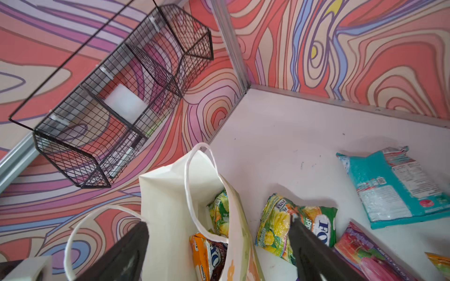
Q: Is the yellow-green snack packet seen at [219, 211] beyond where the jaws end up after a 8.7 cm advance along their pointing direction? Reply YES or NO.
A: YES
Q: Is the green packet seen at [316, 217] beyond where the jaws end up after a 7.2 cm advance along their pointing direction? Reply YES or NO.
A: YES
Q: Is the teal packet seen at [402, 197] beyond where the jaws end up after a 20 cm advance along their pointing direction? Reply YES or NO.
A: NO
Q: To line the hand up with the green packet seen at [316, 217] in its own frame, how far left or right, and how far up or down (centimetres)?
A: 20.5 right, 19.2 down
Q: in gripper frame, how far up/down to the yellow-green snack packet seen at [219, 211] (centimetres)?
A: 23.4 down
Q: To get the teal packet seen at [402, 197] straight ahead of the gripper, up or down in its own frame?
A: down
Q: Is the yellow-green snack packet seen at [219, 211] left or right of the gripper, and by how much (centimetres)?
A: 0.3 right
